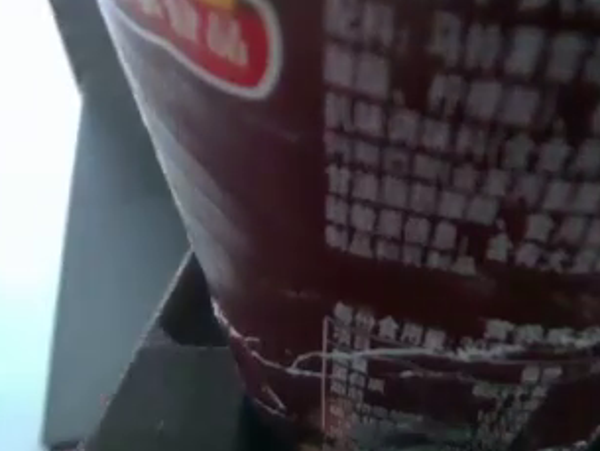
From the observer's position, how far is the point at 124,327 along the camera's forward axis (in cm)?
30.0

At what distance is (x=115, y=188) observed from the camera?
0.35 metres

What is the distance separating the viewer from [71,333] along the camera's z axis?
30.0 cm

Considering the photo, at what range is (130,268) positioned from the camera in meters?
0.32

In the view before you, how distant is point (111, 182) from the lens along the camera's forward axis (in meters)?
0.35

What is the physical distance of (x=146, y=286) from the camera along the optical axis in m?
0.31

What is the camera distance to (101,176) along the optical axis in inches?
13.91
